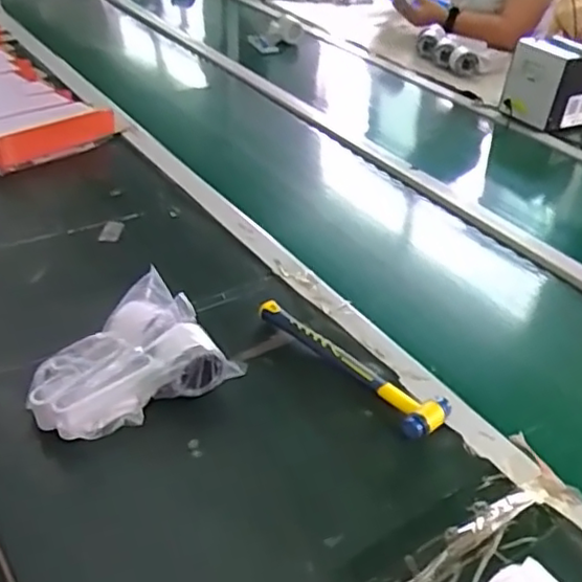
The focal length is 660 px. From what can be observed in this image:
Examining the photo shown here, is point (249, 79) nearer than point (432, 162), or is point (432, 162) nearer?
point (249, 79)

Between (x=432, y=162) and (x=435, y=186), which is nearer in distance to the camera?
(x=435, y=186)

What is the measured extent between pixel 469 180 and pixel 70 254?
1106 millimetres

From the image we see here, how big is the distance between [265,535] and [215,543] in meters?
0.042

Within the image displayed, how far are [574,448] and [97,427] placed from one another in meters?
0.467

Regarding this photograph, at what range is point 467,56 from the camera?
1.546 metres

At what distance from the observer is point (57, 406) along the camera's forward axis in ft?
1.956

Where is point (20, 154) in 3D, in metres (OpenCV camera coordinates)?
(-0.420, -0.211, 1.046)

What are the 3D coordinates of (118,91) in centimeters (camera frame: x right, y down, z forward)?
(-41.1, -47.5, 161.1)

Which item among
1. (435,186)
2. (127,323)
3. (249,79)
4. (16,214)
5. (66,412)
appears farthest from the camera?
(249,79)

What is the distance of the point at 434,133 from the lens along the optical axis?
164.3cm

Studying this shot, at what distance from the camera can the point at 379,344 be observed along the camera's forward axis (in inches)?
29.63

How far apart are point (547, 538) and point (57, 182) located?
84.0 cm

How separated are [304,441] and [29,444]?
0.839 ft

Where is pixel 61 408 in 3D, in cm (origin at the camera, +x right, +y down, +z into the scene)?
(-20.6, 10.6, 59.6)

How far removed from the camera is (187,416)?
65.2 cm

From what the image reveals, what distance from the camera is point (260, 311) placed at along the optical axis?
2.506 feet

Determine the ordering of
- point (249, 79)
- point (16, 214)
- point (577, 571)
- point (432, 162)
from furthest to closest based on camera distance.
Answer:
point (432, 162) > point (249, 79) > point (16, 214) > point (577, 571)

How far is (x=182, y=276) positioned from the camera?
2.709 ft

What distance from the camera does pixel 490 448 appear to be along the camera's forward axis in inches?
24.88

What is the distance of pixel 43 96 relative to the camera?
1.181m

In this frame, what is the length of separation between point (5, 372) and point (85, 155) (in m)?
0.506

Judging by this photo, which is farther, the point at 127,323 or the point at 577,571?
the point at 127,323
